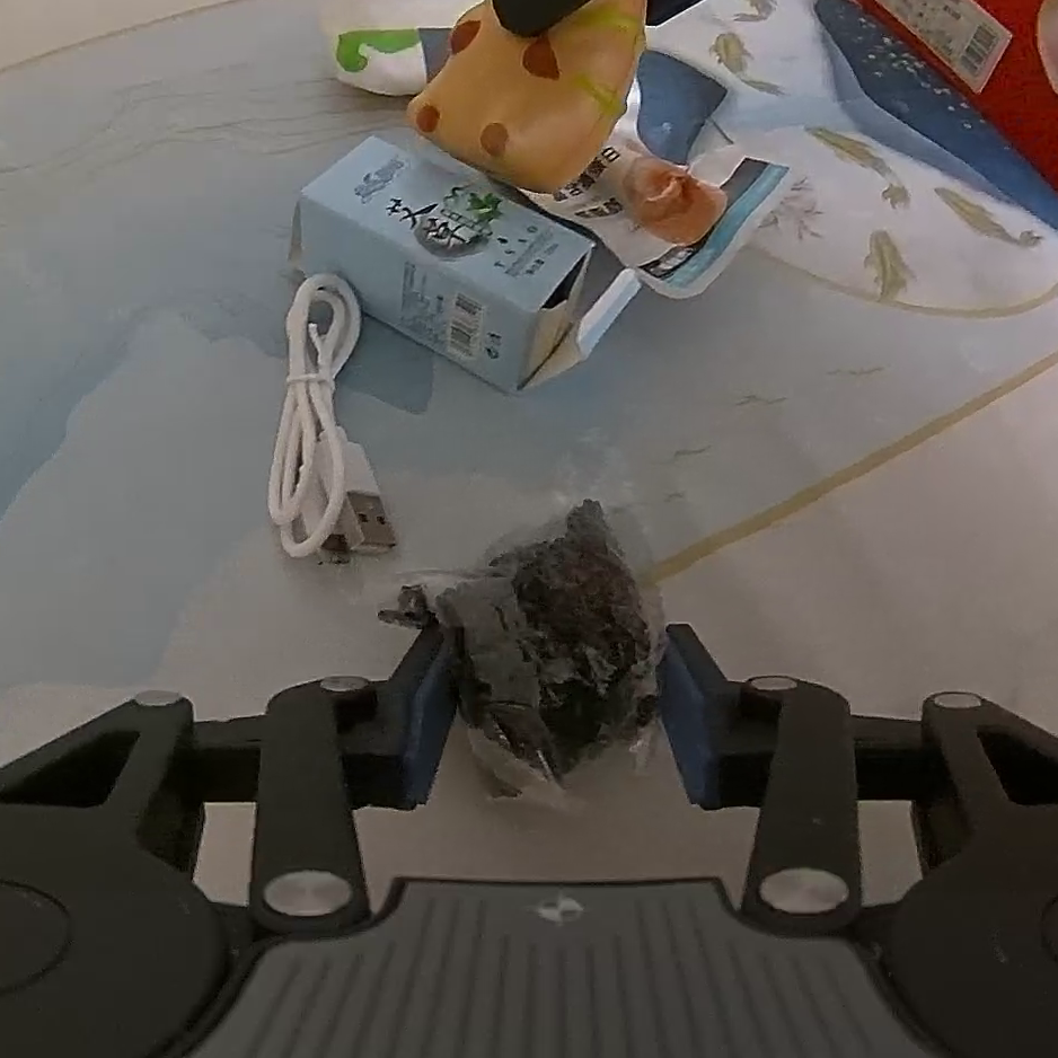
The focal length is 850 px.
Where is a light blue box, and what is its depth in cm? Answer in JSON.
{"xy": [448, 262], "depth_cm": 19.2}
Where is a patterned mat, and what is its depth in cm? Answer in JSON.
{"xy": [2, 324], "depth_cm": 20.1}
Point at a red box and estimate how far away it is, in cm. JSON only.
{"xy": [1017, 64], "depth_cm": 32.3}
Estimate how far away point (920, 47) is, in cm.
37.2
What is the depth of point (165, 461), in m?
0.187
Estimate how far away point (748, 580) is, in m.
0.195
